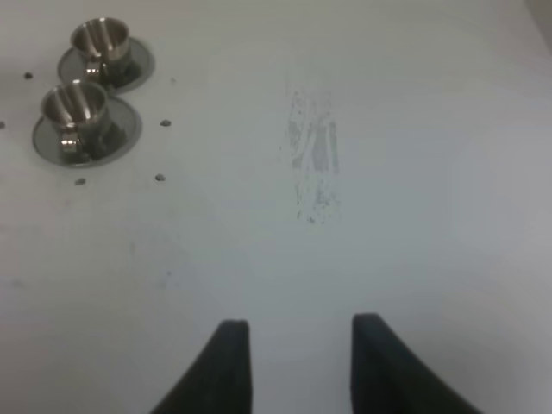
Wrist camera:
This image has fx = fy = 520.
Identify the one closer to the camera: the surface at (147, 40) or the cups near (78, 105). the cups near (78, 105)
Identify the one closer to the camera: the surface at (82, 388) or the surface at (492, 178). the surface at (82, 388)
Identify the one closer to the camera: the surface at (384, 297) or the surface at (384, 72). the surface at (384, 297)
